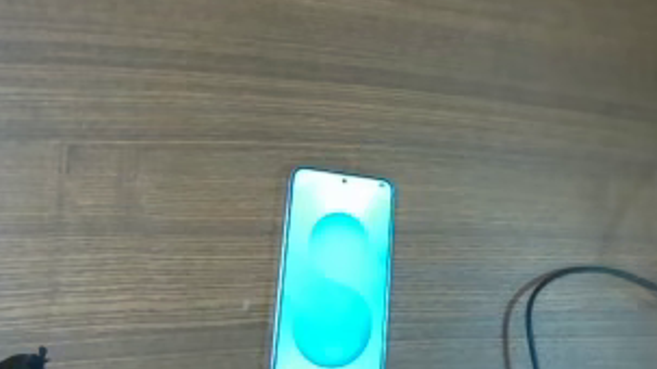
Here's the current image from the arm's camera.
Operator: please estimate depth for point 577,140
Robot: roughly 53.3 cm
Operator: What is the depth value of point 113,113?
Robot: roughly 42.5 cm
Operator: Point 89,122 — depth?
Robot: roughly 41.9 cm
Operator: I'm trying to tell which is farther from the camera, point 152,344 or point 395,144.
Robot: point 395,144
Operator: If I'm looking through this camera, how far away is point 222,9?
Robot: roughly 45.7 cm
